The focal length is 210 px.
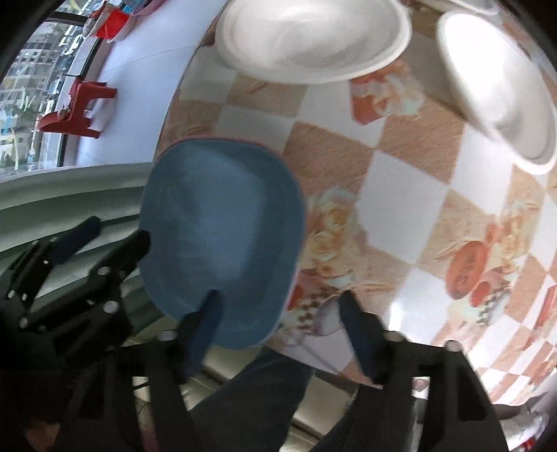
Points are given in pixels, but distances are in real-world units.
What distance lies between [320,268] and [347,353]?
0.080 m

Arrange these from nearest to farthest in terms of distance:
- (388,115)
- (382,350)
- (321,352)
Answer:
(382,350), (388,115), (321,352)

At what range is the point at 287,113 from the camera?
5.20 inches

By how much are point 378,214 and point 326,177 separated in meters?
0.043

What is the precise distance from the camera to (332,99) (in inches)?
4.70

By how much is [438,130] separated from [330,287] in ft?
0.455

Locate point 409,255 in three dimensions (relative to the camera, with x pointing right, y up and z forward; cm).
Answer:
(9.0, -1.4, 12.6)

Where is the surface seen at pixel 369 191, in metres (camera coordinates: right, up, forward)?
(0.059, 0.029, 0.128)

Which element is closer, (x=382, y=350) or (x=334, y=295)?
(x=382, y=350)

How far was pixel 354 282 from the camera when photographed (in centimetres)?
14.2

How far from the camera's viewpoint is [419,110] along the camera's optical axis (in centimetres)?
10.2

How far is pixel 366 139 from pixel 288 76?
0.071m

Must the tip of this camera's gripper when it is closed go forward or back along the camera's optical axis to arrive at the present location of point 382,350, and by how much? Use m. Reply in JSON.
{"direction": "back", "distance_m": 0.055}

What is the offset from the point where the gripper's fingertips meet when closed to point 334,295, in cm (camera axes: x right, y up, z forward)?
(4.0, -0.7, 1.9)

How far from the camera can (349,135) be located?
4.85 inches

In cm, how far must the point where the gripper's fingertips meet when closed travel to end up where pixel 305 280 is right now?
3.2

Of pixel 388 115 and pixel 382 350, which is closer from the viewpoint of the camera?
pixel 382 350

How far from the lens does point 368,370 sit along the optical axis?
0.075 meters

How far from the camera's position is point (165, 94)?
78.9 cm

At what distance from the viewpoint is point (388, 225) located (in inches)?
5.04

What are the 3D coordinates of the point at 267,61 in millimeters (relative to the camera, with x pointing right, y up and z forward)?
(-8, 134, 124)

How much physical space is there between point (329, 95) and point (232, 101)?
7.5 cm

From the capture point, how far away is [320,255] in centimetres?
14.7

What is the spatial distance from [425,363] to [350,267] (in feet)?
0.287

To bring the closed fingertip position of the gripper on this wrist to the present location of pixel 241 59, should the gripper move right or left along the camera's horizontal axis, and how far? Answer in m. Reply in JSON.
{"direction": "left", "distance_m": 0.031}

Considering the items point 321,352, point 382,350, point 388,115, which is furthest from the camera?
point 321,352
